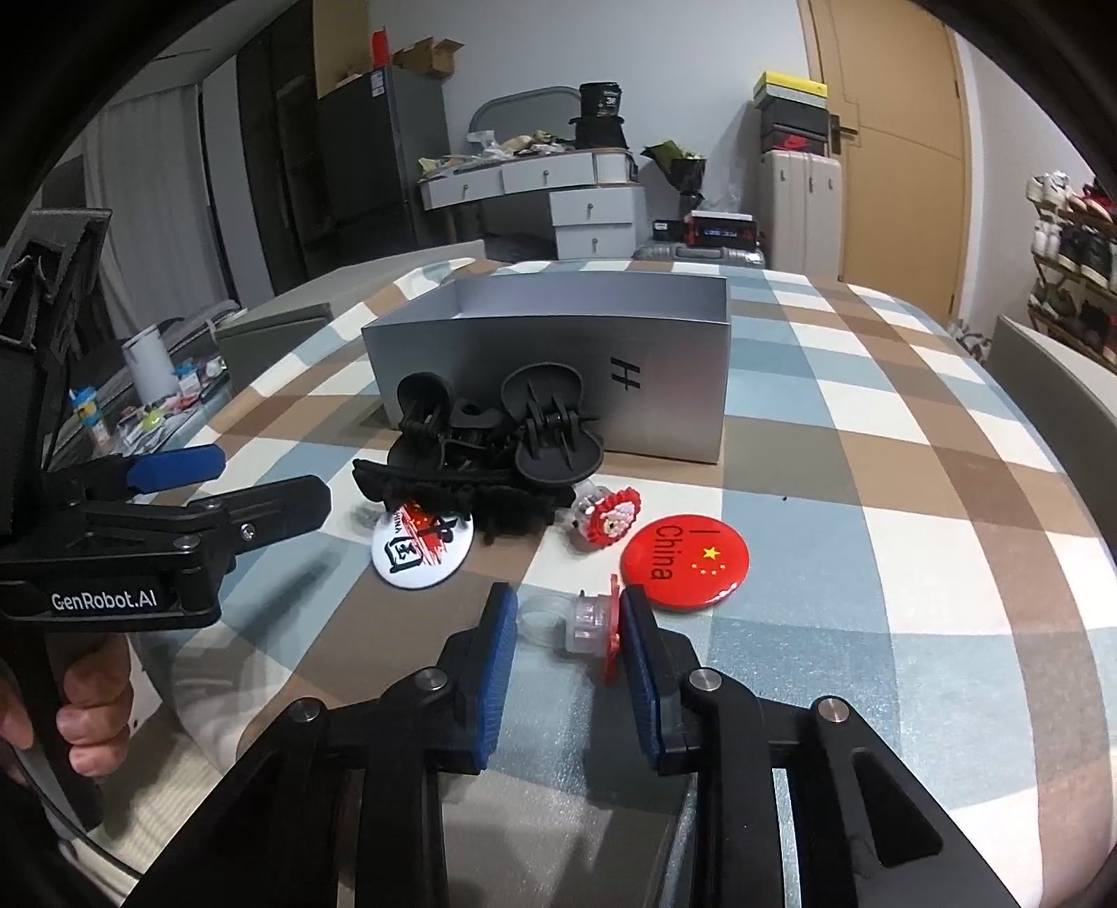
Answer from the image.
If a cover slid in from the right edge of the image, would the red round badge at (688, 559) be hidden before or after the white badge at (417, 550)?
before
If x-coordinates increased from the right edge toward the left edge, would the white badge at (417, 550) have a lower x-coordinate than the red round badge at (688, 559)?
no
